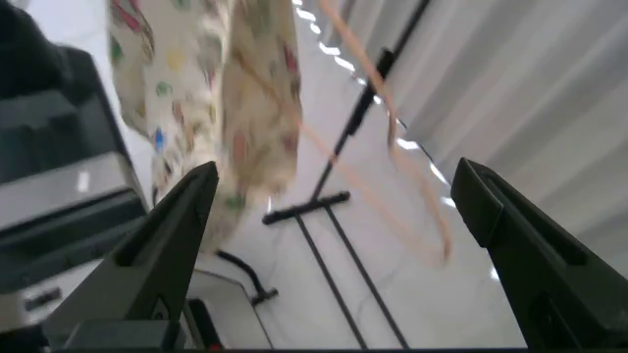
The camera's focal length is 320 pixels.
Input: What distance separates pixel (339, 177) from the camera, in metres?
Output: 1.46
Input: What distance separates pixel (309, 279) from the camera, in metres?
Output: 1.15
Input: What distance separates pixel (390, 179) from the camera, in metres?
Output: 1.53
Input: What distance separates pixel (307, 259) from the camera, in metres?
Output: 1.19
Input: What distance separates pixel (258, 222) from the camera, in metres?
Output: 1.22
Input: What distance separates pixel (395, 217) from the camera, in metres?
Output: 1.42
